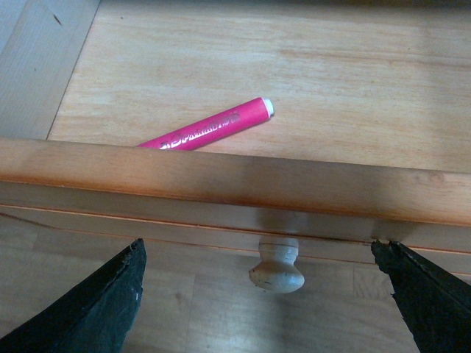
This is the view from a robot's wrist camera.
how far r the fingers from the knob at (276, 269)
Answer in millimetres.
about 28 mm
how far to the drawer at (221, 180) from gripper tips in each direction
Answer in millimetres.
left 12 mm / up 31 mm / back 9 mm
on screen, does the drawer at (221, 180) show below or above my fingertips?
above
